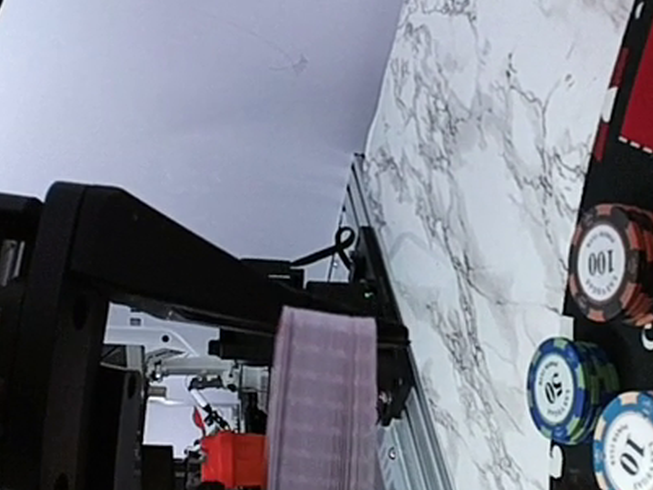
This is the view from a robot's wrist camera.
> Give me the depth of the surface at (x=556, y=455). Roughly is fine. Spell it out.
twenty-one centimetres
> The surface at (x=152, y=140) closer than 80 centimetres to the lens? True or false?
true
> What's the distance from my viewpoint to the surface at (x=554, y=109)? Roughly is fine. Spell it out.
twenty-four centimetres
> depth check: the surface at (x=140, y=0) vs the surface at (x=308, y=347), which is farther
the surface at (x=140, y=0)
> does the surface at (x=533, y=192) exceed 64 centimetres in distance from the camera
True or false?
false
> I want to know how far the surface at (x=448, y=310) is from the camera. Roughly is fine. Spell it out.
thirty-five centimetres
